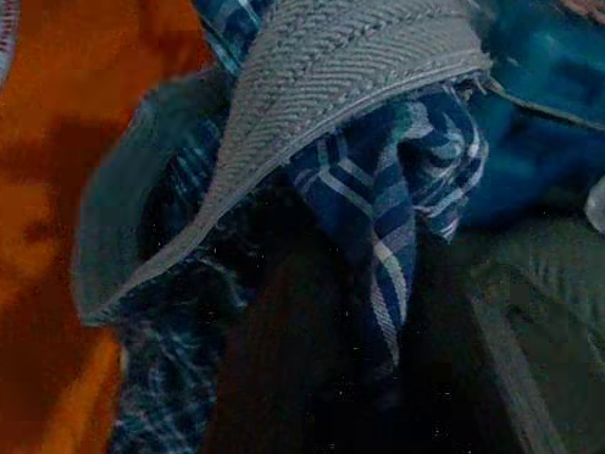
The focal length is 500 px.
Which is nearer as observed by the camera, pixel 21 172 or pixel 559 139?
pixel 21 172

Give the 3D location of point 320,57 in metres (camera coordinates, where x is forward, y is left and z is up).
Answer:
(0.070, -0.003, 0.025)

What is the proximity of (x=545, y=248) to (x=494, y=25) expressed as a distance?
0.240 meters

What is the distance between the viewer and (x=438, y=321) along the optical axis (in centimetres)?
6.2

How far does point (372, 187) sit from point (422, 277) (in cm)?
1.4

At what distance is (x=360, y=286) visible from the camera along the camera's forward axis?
6.7cm

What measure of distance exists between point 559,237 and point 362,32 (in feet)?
1.568

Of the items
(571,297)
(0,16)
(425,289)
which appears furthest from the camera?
(571,297)

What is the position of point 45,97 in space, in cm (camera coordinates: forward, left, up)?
(26.2, 13.8, 7.0)

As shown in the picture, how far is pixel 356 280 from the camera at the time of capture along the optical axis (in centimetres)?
6.8

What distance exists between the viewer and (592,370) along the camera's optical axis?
416mm

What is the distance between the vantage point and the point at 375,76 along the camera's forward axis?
68 millimetres

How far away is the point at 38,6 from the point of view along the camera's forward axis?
0.245 meters

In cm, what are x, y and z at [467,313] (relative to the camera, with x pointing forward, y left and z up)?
(6.1, -2.1, -1.1)

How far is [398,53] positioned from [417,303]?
0.116ft

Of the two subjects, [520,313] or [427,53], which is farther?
[520,313]

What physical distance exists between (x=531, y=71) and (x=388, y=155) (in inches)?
19.09

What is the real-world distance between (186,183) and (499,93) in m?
0.458

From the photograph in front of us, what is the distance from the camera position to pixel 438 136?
0.073m

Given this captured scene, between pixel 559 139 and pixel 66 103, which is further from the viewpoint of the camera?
pixel 559 139

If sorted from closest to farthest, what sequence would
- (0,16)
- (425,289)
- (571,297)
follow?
(425,289) → (0,16) → (571,297)

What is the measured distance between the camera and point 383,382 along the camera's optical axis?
65 millimetres

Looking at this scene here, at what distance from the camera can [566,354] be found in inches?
17.32
